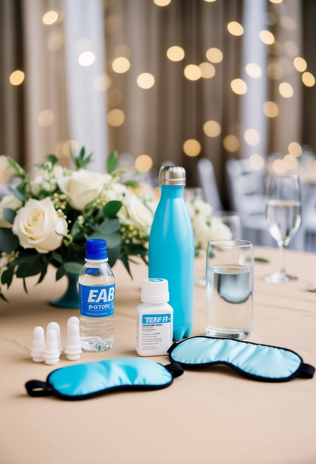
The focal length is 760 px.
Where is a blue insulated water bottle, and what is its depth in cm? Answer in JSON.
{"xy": [174, 248], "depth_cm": 114.0}
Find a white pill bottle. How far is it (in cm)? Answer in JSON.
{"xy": [154, 319], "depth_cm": 105.6}
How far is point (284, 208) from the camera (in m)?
1.49
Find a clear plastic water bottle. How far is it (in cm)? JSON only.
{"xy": [96, 298], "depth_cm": 107.5}
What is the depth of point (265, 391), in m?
0.97
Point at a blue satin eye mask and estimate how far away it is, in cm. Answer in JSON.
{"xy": [104, 378], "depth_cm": 96.3}
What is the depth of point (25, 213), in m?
1.21
